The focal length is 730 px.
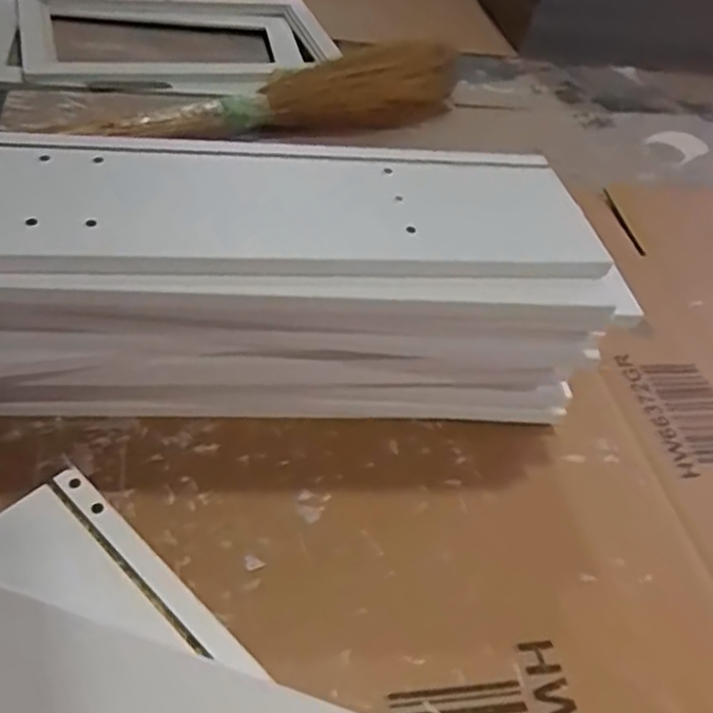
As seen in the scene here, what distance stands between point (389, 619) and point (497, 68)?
35.68 inches

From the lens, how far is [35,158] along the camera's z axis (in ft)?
1.403

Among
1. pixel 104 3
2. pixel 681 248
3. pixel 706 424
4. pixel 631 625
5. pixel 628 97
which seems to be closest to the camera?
pixel 631 625

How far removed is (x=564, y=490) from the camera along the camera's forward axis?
566 mm

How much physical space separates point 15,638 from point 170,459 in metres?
0.238

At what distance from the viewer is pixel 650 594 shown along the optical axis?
0.523m

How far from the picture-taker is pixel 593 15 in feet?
3.697

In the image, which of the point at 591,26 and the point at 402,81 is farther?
the point at 591,26

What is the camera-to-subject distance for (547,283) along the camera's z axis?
447 mm

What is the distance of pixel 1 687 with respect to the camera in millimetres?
274

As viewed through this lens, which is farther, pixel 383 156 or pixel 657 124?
pixel 657 124

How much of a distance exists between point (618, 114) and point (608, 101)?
0.054 meters

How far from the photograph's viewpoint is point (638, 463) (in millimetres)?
596

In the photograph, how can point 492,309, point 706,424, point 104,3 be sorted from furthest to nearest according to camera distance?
point 104,3
point 706,424
point 492,309

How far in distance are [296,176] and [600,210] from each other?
445 mm

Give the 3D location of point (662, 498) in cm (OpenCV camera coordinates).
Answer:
(23.0, 10.5, 57.8)

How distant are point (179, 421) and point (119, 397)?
4.7 cm

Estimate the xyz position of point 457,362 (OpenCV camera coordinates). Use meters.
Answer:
(0.069, 0.003, 0.512)

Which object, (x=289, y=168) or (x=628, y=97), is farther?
(x=628, y=97)

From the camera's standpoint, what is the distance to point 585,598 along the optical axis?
1.670ft

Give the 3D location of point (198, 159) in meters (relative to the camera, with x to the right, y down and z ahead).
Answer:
(-0.103, -0.128, 0.460)

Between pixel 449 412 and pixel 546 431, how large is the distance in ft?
0.261

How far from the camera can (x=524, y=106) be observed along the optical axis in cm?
100.3
